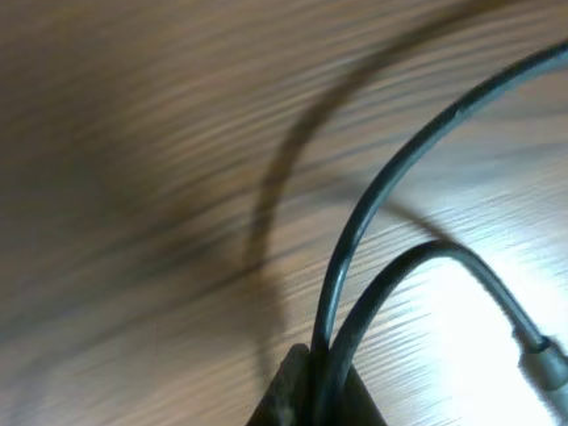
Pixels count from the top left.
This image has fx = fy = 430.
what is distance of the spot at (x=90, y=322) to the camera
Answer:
About 107 mm.
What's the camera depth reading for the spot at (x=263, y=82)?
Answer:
About 98 mm from the camera.
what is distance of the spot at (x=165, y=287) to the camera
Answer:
About 106 mm from the camera.
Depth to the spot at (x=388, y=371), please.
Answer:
Around 117 mm.
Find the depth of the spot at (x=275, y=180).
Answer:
It's 103 mm away.
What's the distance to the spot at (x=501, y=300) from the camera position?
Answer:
Estimated at 114 mm.
